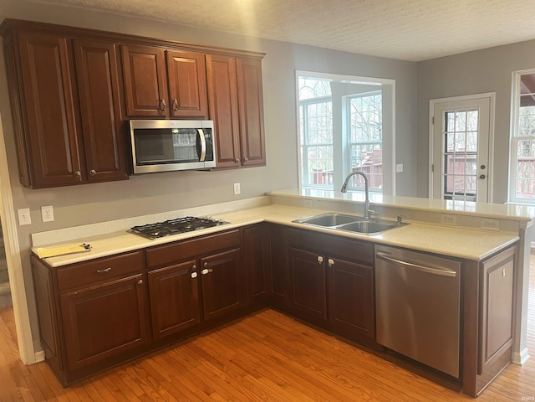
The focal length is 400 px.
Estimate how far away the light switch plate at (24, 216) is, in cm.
291.6
